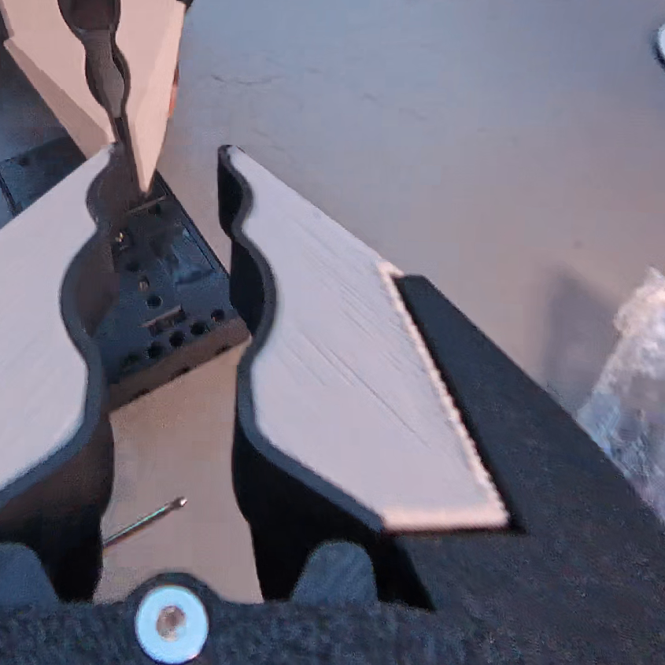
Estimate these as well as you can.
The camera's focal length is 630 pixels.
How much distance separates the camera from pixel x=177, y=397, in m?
0.222 meters

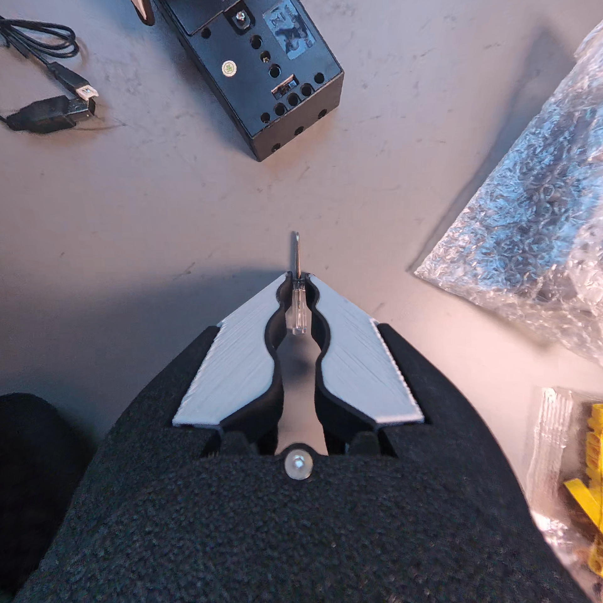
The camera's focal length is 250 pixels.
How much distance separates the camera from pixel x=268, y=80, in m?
0.125 meters

